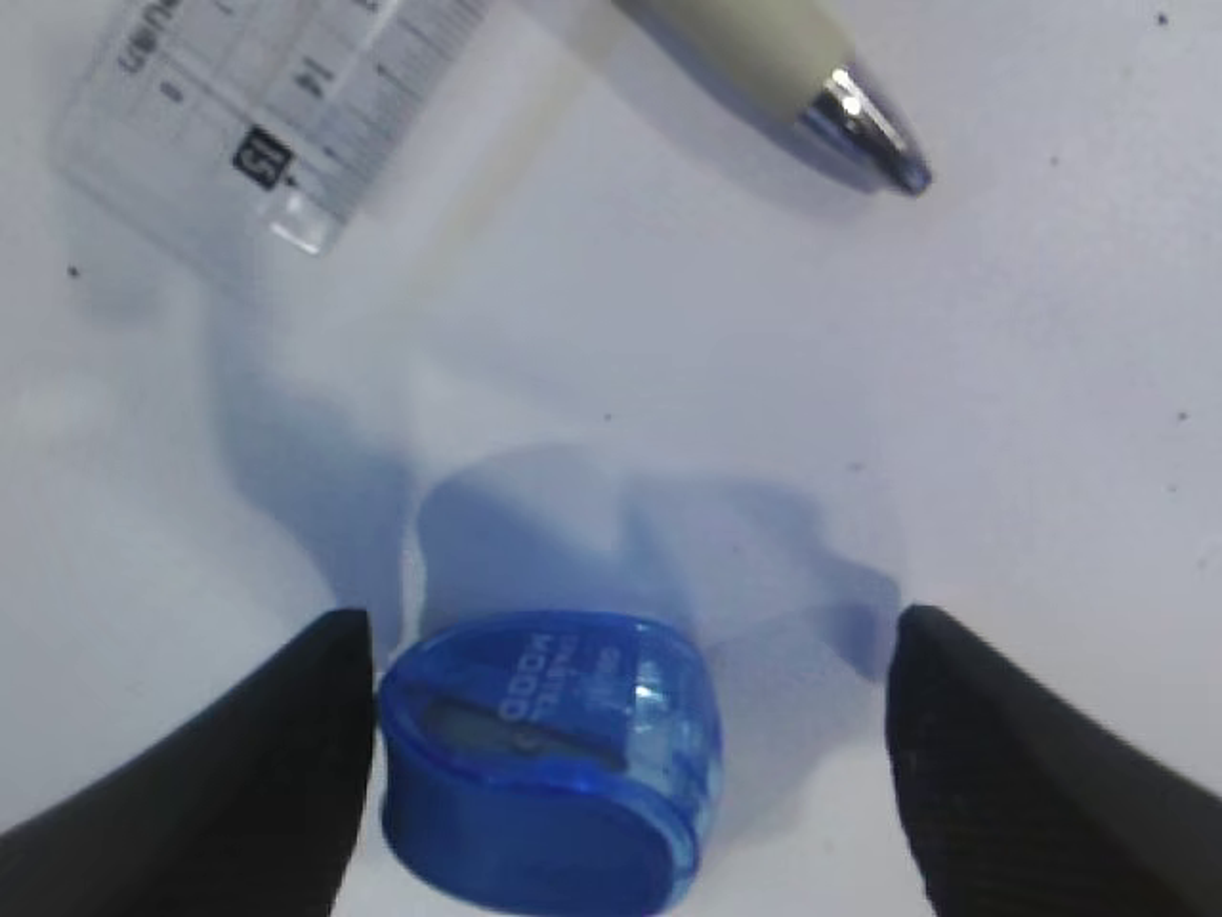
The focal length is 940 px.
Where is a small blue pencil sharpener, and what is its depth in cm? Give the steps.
Pixel: (554, 736)
Edges: (390, 764), (720, 764)
Size in pixels = 720 - 390 = 330 px
Real size ≈ 3.6 cm
Distance from the camera = focal length · real size / size in pixels = 940 · 3.6 / 330 = 10.3 cm
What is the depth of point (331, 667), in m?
0.10
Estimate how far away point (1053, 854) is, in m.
0.08
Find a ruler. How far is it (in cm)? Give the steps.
Pixel: (222, 113)
Edges: (63, 127), (409, 127)
Size in pixels = 409 - 63 = 346 px
Real size ≈ 4.0 cm
Distance from the camera = focal length · real size / size in pixels = 940 · 4.0 / 346 = 10.9 cm
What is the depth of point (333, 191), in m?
0.11
